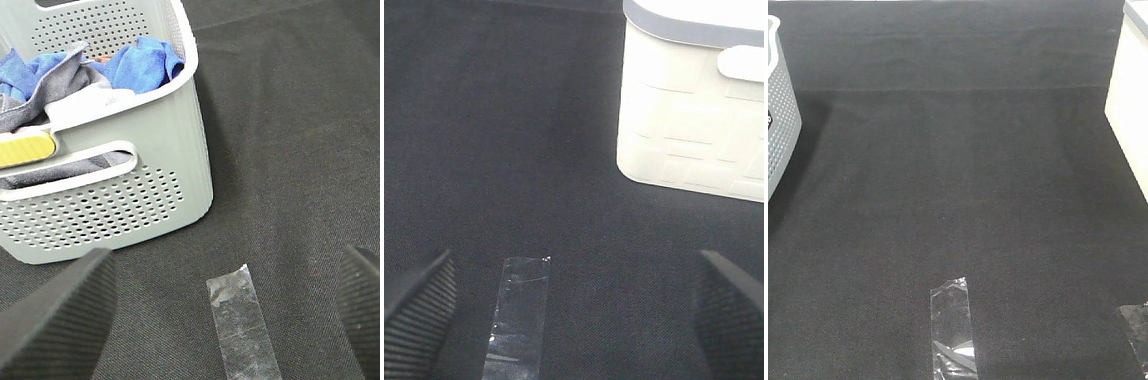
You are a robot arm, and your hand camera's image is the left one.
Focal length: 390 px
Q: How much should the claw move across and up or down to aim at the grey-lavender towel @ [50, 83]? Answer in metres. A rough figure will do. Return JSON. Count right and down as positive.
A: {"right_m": -0.19, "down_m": -0.01}
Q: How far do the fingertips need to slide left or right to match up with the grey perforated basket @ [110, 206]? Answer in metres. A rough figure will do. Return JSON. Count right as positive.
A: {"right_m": -0.11}
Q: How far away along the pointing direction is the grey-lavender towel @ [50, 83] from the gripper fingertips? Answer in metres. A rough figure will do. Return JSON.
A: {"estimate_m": 0.34}
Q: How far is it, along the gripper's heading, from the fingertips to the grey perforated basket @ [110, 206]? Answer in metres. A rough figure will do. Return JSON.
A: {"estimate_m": 0.23}
